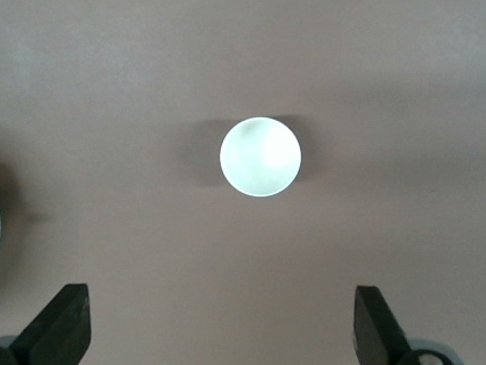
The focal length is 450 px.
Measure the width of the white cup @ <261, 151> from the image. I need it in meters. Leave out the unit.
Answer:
0.077
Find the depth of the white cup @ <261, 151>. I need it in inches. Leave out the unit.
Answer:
17.3
